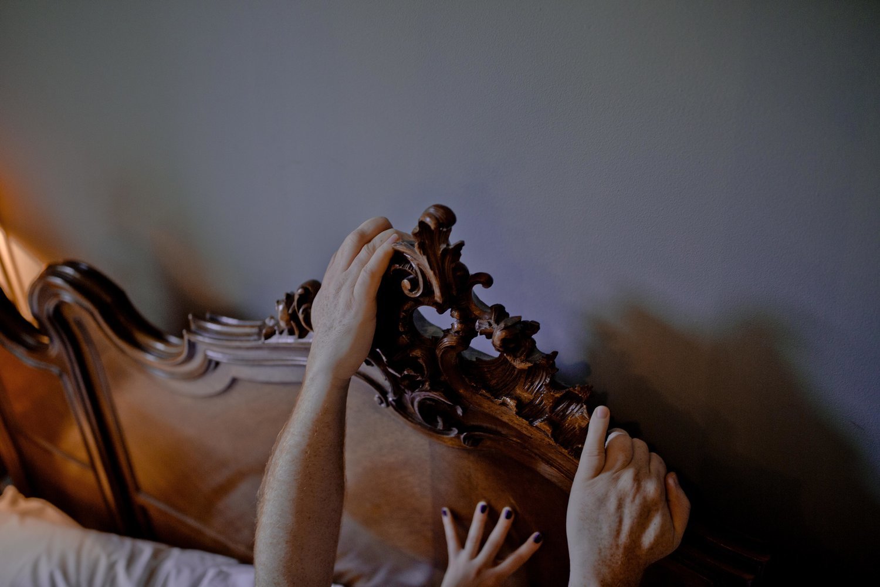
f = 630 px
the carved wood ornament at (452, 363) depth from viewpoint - 772 millimetres
